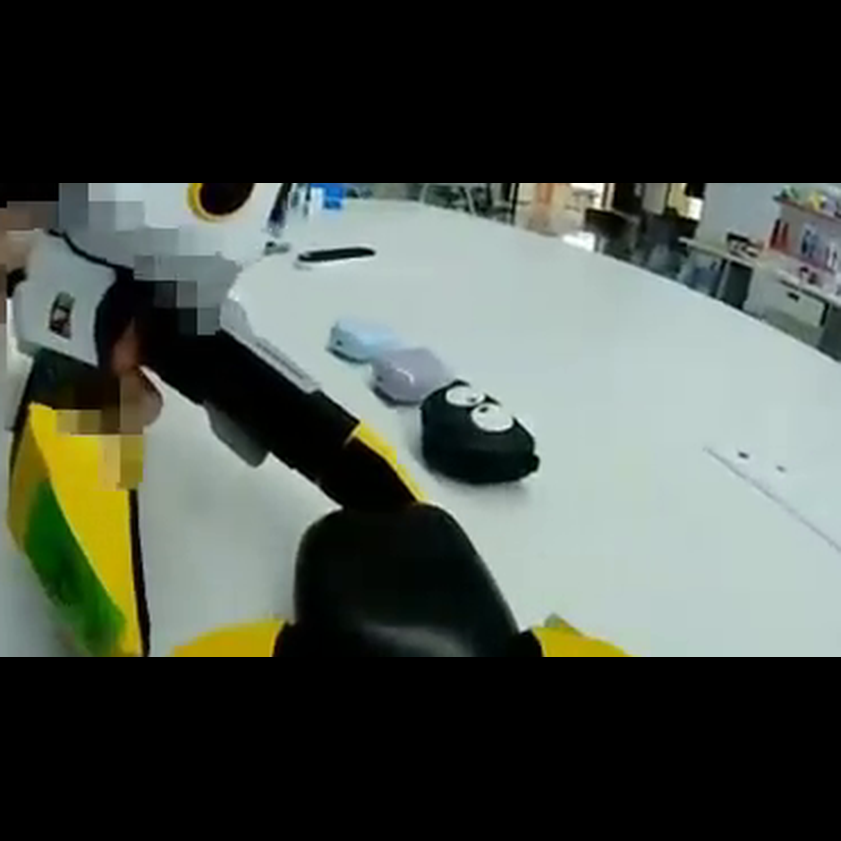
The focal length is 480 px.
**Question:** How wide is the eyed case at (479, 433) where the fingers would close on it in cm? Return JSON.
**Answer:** {"answer_cm": 6}

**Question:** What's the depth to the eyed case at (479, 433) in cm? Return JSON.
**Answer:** {"answer_cm": 23}

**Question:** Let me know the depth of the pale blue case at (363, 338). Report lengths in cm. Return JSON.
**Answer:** {"answer_cm": 35}

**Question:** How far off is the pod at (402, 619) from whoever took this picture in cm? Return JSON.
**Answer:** {"answer_cm": 10}

